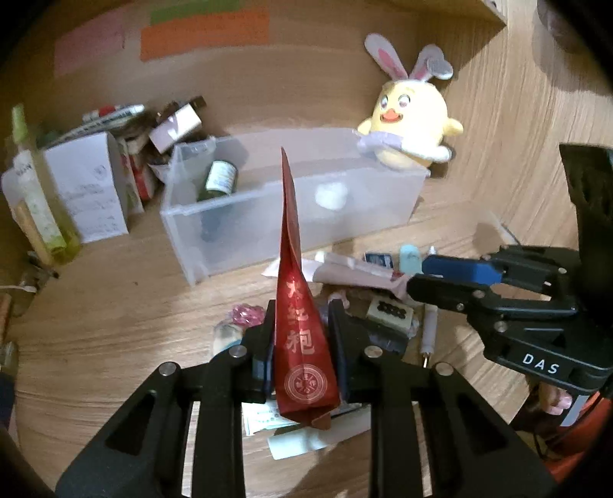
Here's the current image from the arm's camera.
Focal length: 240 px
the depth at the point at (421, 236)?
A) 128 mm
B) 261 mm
B)
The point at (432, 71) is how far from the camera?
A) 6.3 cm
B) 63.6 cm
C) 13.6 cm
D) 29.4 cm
D)
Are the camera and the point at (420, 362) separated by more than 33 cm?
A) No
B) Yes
A)
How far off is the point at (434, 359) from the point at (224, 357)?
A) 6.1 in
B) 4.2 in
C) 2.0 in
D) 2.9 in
A)
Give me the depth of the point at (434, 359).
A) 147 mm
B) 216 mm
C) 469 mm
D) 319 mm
A)
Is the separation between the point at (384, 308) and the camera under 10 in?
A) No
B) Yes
B)
